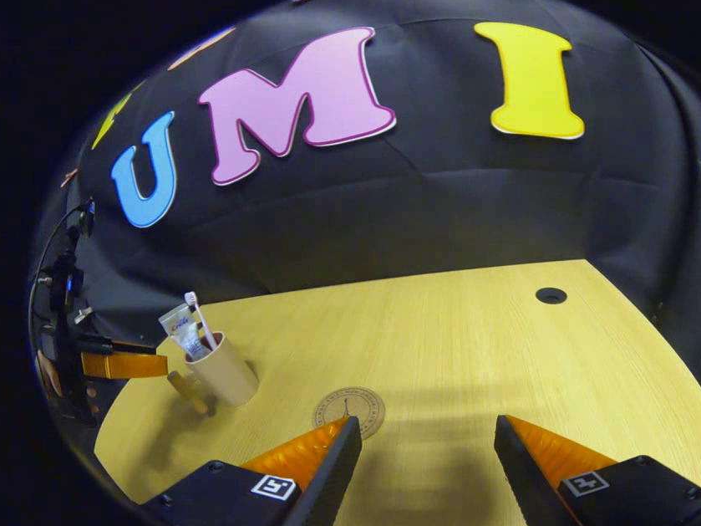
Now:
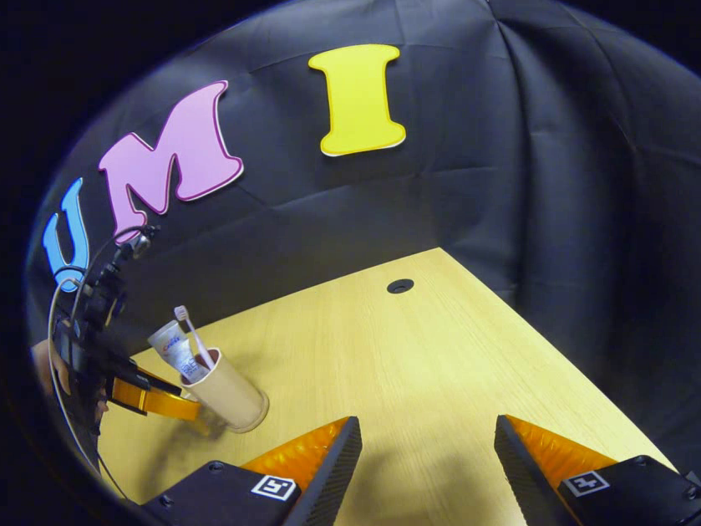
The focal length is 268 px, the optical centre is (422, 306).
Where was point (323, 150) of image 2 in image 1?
[494, 122]
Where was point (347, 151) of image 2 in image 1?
[520, 131]
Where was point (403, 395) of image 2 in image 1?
[563, 432]
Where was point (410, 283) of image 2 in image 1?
[562, 295]
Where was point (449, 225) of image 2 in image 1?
[600, 238]
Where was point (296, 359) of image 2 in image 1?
[424, 357]
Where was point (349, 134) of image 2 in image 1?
[524, 113]
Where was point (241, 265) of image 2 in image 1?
[367, 232]
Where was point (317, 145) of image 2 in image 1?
[486, 115]
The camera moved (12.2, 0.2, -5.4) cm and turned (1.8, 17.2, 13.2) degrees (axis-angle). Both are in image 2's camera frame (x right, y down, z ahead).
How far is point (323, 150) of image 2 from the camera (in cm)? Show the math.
Match in image 1: (494, 122)
Lens distortion: too large to triangulate
Depth: about 40.1 cm
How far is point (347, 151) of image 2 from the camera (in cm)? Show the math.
Match in image 1: (520, 131)
Lens distortion: too large to triangulate
Depth: about 41.9 cm
